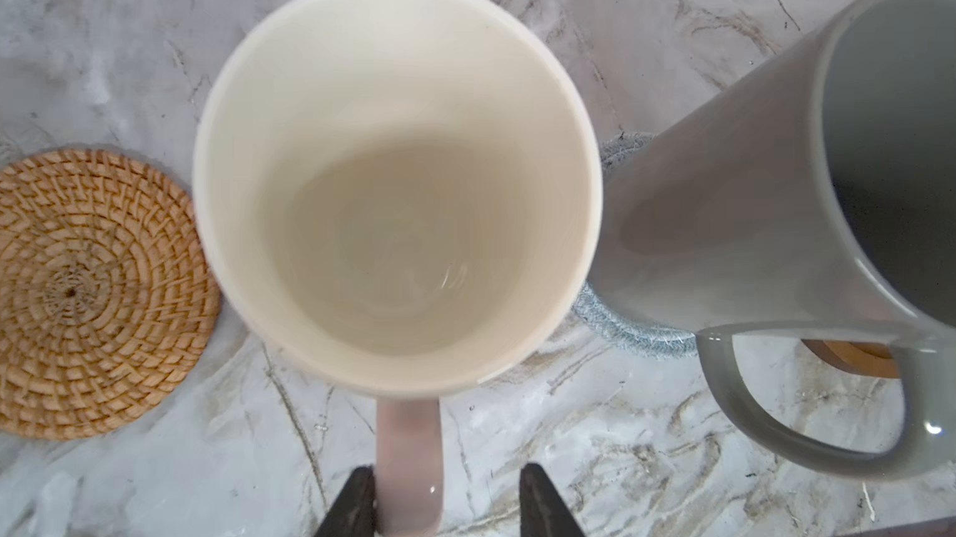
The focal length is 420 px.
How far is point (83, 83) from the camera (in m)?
0.183
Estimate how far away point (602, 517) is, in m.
0.191
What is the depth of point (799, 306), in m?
0.103
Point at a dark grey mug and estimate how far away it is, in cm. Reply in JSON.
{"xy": [898, 141], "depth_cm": 12.4}
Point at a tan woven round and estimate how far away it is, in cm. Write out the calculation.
Position in the image: (67, 297)
Edge pixels: (17, 163), (104, 431)
Span in the image = √((104 − 17)² + (431 − 163)²) = 282 px
Real span ≈ 10.7 cm
Depth = focal length × real span / span in the image = 420 × 10.7 / 282 = 15.9 cm
